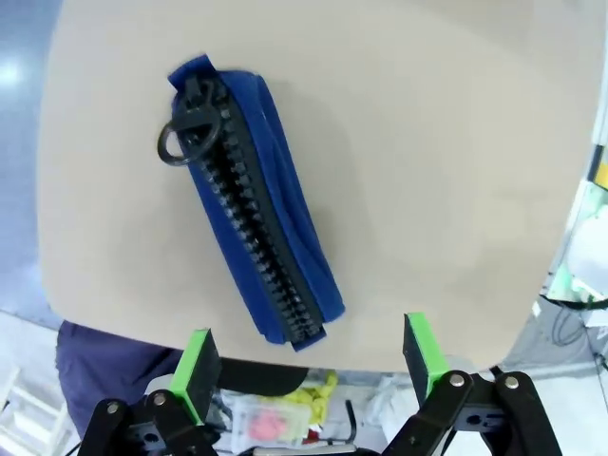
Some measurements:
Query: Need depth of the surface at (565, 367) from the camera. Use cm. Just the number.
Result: 187.1
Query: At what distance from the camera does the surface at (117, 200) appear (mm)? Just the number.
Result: 280
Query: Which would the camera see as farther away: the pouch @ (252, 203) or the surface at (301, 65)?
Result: surface at (301, 65)
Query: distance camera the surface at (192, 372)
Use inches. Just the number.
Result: 4.2
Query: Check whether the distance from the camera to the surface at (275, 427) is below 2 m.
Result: yes
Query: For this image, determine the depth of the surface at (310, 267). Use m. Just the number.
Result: 0.229
